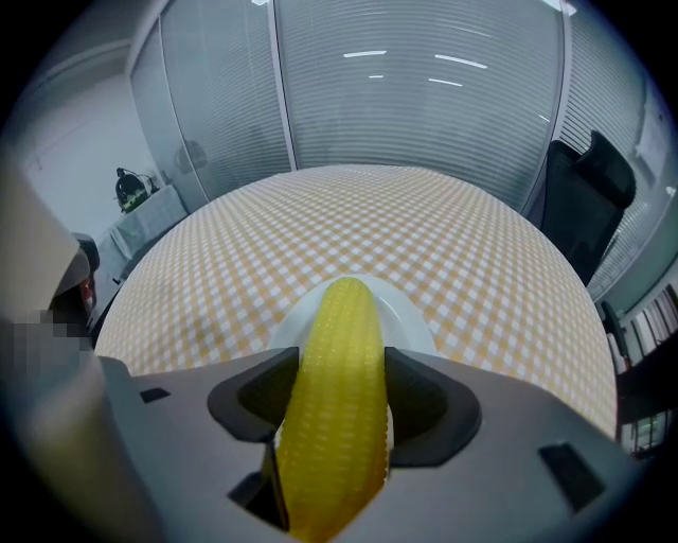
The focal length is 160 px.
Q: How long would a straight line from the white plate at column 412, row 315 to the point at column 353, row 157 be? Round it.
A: 70 cm
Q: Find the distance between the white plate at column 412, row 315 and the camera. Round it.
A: 12 cm
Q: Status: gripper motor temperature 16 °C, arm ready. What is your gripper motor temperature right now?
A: My gripper motor temperature is 16 °C.
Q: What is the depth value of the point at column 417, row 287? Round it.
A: 15 cm
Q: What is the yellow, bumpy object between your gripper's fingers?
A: It is an ear of corn.
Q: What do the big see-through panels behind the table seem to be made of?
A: Glass
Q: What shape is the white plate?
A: The plate is round.
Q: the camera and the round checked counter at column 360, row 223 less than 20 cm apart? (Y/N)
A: N
